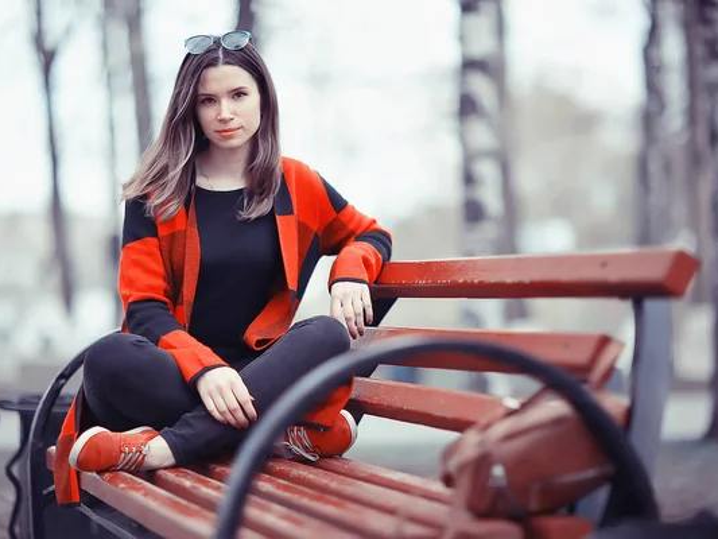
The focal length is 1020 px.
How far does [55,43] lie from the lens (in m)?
13.0

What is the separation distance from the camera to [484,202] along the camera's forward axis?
26.1 feet

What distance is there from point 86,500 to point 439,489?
1.11 m

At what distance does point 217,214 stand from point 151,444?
0.81 meters

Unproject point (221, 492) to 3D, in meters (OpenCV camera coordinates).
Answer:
(-0.31, 0.50, 2.30)

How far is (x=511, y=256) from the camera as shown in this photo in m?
2.49

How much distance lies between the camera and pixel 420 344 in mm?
1704

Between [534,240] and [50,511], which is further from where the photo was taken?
[534,240]

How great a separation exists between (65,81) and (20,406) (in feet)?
35.4

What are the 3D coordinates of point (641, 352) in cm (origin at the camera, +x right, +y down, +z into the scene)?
(57, 17, 205)

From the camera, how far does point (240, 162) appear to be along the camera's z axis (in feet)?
10.8

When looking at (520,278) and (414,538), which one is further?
(520,278)

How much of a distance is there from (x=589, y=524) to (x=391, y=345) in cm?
56

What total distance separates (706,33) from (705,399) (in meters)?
5.68

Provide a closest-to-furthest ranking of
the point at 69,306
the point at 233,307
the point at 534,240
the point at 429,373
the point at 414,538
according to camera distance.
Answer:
the point at 414,538
the point at 233,307
the point at 429,373
the point at 69,306
the point at 534,240

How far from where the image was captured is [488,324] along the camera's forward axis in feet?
26.2

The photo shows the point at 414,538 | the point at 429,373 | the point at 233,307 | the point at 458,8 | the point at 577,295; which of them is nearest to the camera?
the point at 414,538

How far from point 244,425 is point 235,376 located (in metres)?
0.14

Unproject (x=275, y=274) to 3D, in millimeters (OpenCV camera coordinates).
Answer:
(-263, 15, 3218)

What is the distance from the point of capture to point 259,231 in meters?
3.17

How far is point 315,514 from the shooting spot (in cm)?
207

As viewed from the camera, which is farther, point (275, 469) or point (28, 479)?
point (28, 479)

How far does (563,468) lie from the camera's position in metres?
1.88
